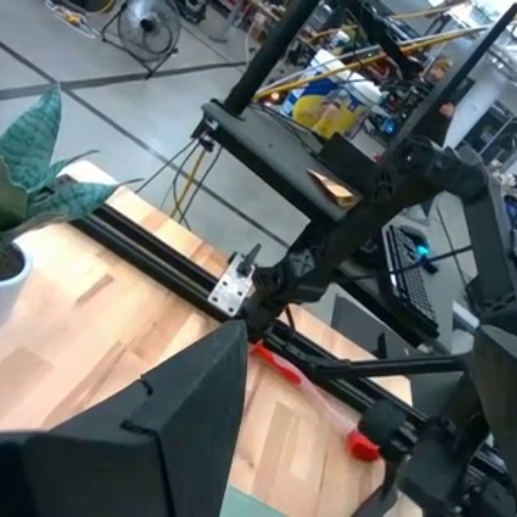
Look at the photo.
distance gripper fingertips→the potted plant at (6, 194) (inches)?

Roughly 15.9 inches.

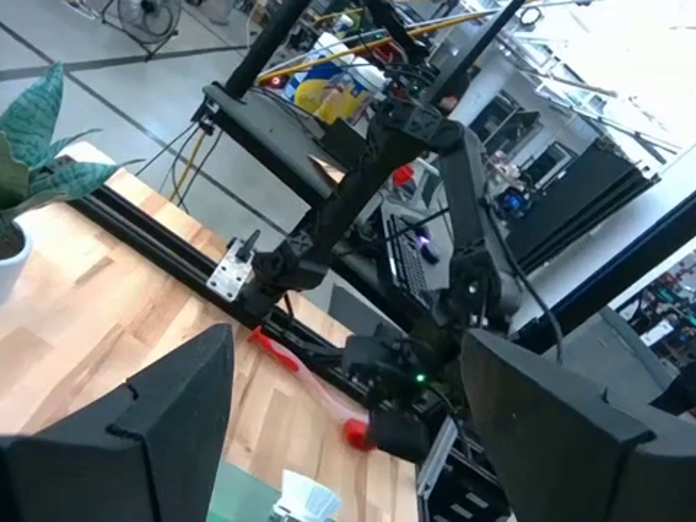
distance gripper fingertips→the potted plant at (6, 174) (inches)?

Roughly 16.2 inches.

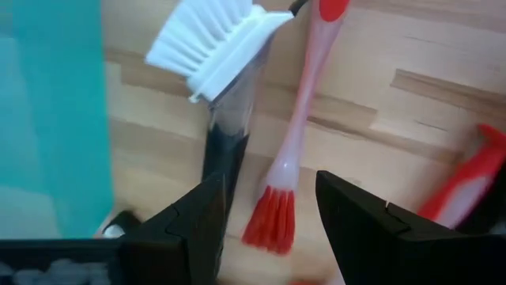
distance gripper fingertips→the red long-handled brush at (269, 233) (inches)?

Roughly 3.3 inches.

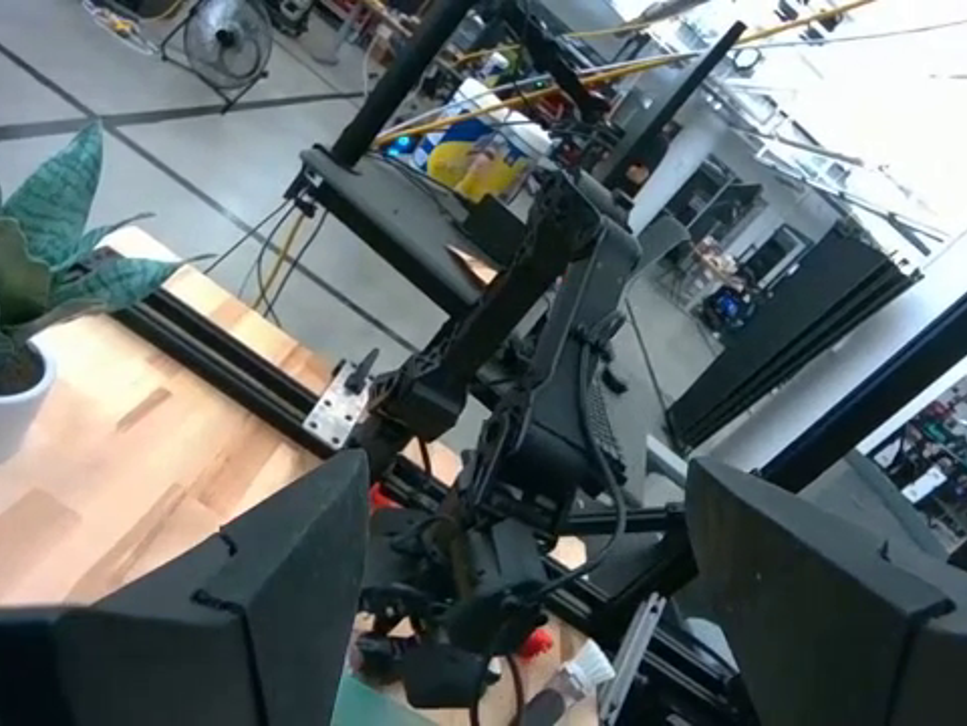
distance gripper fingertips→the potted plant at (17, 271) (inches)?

Roughly 15.9 inches.

